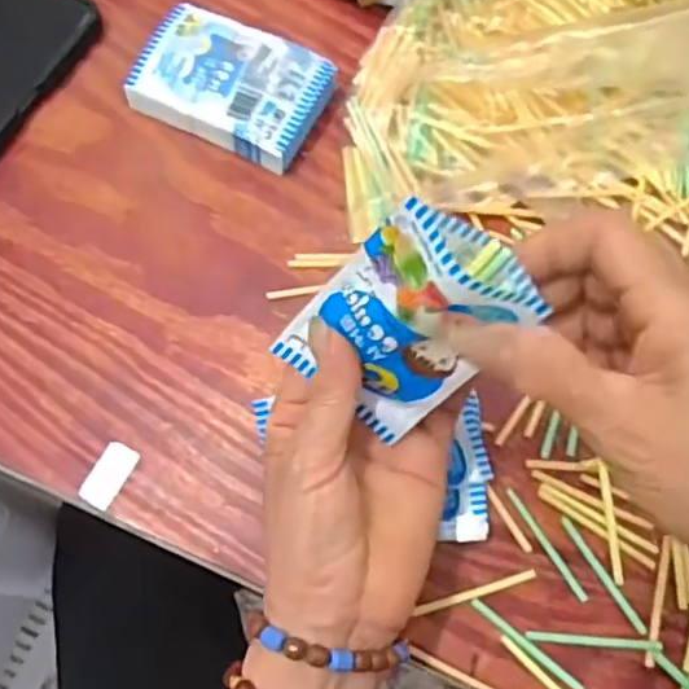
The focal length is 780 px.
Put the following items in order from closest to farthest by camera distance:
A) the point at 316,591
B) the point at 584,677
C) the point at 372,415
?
the point at 316,591, the point at 372,415, the point at 584,677

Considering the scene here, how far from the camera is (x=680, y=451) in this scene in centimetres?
22.5

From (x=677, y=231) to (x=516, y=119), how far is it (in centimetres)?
11.0

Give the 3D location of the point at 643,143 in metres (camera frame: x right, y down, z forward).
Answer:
(0.170, -0.115, 0.445)

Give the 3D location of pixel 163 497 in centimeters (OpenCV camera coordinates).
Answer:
(-9.1, 7.7, 39.1)

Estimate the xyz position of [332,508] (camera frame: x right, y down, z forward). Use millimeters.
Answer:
(-5, 62, 292)

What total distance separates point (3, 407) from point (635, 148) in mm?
378

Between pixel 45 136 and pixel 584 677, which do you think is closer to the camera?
pixel 584 677

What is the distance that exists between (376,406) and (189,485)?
0.408 ft

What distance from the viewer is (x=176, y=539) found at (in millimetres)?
383

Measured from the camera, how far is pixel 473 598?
0.372m

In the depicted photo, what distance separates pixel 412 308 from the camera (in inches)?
10.55

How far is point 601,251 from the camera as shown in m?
0.250

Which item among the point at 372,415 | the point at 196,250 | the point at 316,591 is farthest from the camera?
the point at 196,250

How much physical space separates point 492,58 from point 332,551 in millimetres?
275

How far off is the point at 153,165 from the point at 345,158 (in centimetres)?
11.2

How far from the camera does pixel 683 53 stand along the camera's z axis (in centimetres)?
40.7

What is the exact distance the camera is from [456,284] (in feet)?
0.818

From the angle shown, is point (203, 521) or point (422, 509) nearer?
point (422, 509)

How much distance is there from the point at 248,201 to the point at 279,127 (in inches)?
1.76

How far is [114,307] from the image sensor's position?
423 mm

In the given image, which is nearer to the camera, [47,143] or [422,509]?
[422,509]

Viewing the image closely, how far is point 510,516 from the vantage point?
38.4 centimetres
